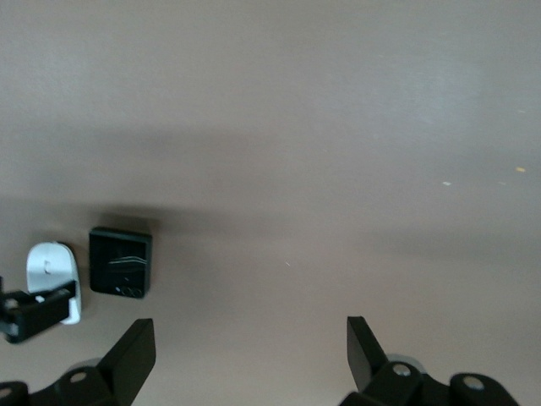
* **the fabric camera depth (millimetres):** Can't see any fabric.
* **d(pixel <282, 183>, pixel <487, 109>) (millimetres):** 236
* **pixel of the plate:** Not in this picture.
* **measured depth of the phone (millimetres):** 394
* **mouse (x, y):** <53, 273>
